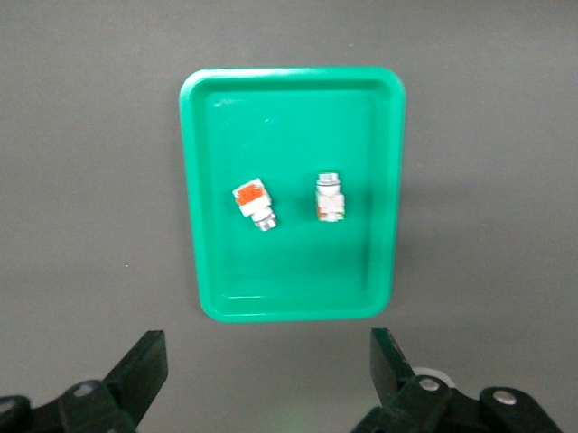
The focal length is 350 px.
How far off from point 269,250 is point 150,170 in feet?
0.622

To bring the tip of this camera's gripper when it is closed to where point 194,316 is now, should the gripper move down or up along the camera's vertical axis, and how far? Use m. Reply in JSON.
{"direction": "down", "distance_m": 0.080}

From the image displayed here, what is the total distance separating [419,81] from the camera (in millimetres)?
434

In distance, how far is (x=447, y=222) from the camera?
49.1 centimetres

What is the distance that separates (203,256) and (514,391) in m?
0.403

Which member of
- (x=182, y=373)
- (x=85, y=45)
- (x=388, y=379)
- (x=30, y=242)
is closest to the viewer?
(x=388, y=379)

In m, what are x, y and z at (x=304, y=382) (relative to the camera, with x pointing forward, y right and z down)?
(0.563, 0.021, 0.263)

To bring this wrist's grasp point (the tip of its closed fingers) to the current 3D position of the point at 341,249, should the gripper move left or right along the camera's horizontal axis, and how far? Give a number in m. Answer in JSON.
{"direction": "right", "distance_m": 0.081}

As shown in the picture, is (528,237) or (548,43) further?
(528,237)

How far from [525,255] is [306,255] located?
0.324 m

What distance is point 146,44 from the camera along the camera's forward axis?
409 millimetres

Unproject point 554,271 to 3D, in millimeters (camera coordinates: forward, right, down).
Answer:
(521, 394, 76)

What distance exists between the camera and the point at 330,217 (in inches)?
17.49

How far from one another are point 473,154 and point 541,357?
36.9 centimetres

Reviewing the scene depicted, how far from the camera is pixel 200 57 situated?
41.6 centimetres

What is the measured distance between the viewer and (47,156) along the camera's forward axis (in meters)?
0.441

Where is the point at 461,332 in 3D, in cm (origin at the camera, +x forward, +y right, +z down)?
(54.6, 26.7, 17.6)

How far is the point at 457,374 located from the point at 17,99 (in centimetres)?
74.0

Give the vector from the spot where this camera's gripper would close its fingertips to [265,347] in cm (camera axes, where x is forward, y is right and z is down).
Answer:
(37.5, -3.1, 13.5)

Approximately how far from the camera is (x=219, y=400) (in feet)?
1.861

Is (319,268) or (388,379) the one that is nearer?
(388,379)

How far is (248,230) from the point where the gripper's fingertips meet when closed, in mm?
324

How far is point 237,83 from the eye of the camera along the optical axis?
0.414 meters

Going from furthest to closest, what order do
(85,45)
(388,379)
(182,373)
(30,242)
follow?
1. (182,373)
2. (30,242)
3. (85,45)
4. (388,379)

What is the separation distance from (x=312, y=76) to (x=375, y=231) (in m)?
0.215

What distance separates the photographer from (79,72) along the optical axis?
1.361 ft

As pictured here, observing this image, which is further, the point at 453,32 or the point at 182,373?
the point at 182,373
